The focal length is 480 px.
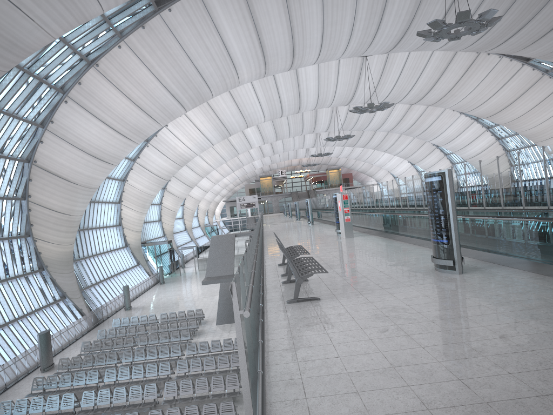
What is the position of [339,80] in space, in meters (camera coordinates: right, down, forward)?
(6.06, -12.20, 46.16)

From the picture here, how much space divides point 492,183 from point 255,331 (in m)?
9.46

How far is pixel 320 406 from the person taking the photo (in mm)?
3648

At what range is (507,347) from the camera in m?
4.49

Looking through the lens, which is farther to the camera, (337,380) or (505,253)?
(505,253)

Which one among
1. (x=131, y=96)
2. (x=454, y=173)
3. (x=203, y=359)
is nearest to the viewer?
(x=454, y=173)

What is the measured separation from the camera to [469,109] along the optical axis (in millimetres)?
52224

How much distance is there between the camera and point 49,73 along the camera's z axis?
23.3m

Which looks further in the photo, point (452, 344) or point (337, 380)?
point (452, 344)

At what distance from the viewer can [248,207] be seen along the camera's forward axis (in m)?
34.8

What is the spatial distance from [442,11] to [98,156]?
76.2ft

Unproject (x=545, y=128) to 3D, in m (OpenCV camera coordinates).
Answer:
(28.15, -8.22, 50.08)

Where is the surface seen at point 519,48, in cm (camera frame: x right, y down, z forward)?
(1747, -1145, 3448)

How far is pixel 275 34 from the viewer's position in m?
28.6

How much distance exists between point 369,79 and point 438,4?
17.7 metres

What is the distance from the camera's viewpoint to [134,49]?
25927mm

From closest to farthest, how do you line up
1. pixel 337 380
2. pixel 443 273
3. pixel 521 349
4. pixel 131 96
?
pixel 337 380
pixel 521 349
pixel 443 273
pixel 131 96

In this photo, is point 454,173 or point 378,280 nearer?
point 378,280

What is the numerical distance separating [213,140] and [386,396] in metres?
47.4

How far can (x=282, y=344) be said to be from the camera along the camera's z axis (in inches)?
212

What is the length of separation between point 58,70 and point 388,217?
18.0 meters

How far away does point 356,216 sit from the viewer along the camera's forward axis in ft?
75.7

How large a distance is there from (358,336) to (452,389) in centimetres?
172
